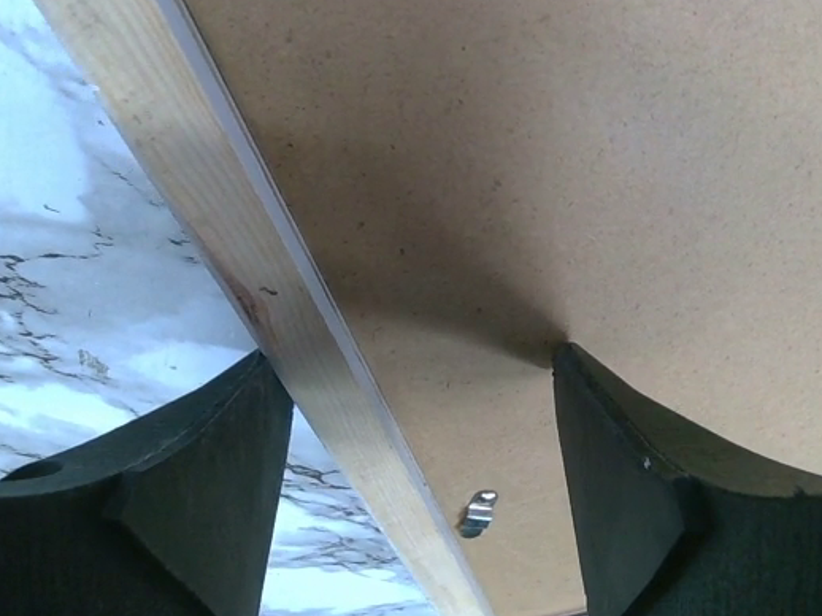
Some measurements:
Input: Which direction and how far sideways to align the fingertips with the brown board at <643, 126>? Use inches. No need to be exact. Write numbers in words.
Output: Two inches right.
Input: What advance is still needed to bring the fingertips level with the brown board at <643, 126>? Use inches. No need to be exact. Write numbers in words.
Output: One inch.
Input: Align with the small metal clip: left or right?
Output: Right.
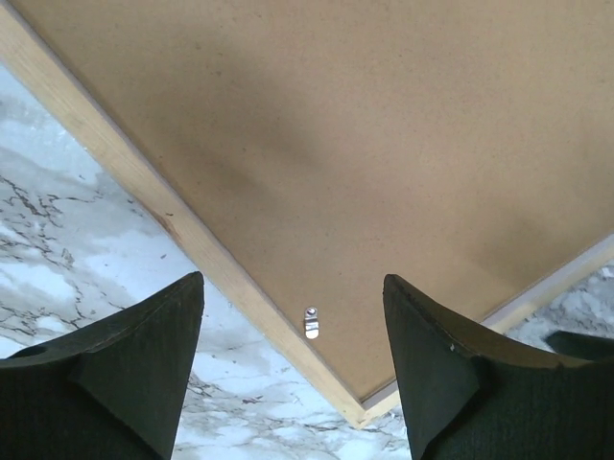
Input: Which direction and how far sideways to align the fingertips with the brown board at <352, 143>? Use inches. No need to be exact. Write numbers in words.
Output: One inch right.
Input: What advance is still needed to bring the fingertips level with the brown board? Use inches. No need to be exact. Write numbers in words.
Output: Three inches.
